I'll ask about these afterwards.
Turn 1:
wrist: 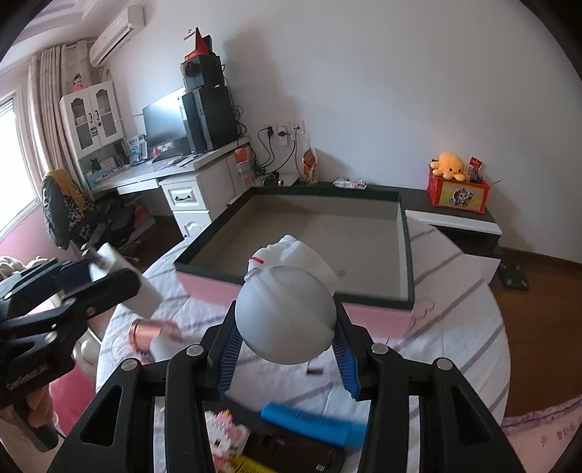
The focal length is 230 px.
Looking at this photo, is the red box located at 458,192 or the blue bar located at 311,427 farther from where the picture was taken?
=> The red box.
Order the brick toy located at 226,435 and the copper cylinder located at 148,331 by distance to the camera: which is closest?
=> The brick toy.
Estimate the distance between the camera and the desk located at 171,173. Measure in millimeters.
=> 1028 millimeters.
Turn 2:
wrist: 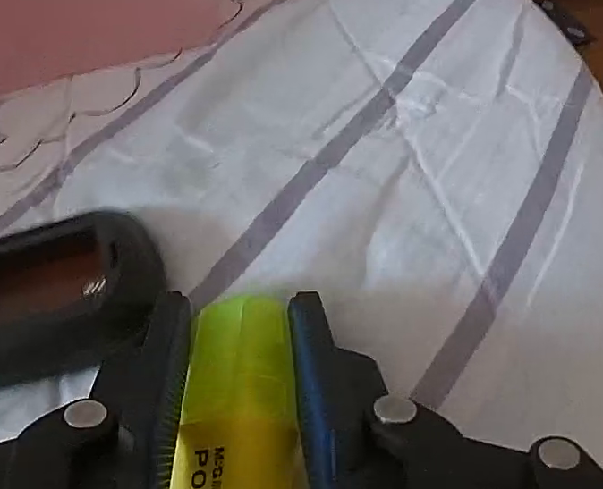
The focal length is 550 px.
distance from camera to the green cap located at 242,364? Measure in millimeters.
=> 105 millimeters.
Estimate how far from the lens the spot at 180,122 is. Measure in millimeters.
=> 171 millimeters.
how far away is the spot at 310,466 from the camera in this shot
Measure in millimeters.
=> 79 millimeters.
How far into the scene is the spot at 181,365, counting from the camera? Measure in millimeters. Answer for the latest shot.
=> 96 millimeters.
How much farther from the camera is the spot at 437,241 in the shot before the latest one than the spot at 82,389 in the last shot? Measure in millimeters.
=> 192 millimeters.
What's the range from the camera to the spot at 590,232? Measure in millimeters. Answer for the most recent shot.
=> 140 millimeters.
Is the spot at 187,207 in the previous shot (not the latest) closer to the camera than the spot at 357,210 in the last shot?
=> No.
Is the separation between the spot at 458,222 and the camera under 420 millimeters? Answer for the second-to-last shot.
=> No.
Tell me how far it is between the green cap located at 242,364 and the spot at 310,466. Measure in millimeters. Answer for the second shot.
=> 31 millimeters.
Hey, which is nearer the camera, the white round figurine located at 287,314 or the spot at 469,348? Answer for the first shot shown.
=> The white round figurine located at 287,314.
